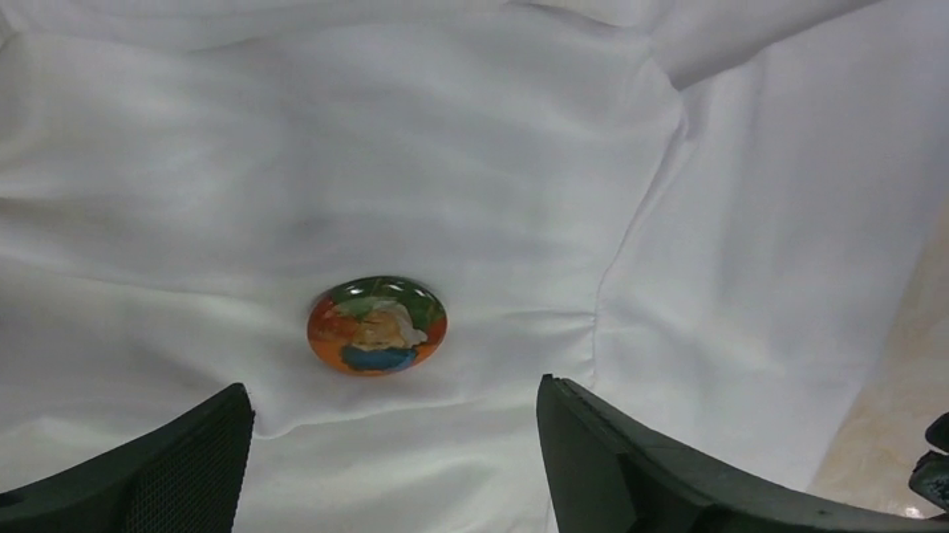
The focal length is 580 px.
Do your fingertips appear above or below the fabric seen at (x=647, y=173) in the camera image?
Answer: In the camera image, the fingertips are below the fabric seen at (x=647, y=173).
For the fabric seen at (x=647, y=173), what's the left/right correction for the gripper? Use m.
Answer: 0.084 m to the right or so.
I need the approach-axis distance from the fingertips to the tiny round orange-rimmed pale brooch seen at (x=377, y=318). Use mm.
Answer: Close to 35 mm.
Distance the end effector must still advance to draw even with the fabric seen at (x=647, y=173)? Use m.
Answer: Still 0.082 m.
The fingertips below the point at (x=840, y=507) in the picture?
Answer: No.
